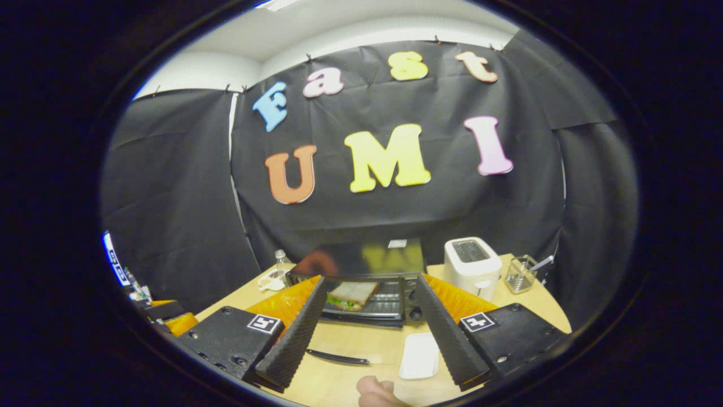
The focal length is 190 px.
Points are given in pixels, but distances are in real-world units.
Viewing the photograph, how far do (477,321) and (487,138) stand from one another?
85.5 cm

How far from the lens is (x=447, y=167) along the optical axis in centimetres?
70.7

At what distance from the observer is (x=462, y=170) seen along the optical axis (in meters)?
0.688

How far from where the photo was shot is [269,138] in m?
0.785

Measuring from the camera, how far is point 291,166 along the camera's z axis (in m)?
0.805

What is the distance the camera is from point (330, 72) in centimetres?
71.0

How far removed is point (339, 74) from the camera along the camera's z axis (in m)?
0.718

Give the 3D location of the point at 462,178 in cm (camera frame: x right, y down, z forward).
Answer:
(42.8, -14.2, 69.2)

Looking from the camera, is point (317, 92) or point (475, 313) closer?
point (475, 313)

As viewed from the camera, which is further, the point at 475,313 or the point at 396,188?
the point at 396,188

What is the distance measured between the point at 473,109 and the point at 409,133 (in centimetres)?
35.6

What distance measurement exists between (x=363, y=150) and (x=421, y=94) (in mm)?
438

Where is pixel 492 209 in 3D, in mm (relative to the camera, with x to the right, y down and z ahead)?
(587, 10, 674)

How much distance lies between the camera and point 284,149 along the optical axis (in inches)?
31.47

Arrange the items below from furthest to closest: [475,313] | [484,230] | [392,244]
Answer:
[484,230] > [392,244] > [475,313]

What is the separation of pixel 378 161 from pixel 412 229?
14.73 inches

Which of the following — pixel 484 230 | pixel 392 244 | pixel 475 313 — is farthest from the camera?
pixel 484 230

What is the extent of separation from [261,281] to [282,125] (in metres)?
0.850

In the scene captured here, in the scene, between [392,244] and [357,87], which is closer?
[392,244]

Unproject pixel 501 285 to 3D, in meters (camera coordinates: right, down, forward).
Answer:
(0.483, 0.309, 0.441)

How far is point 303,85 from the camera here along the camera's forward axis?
744mm

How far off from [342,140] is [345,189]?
0.866ft

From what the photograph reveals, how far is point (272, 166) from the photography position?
0.795 meters
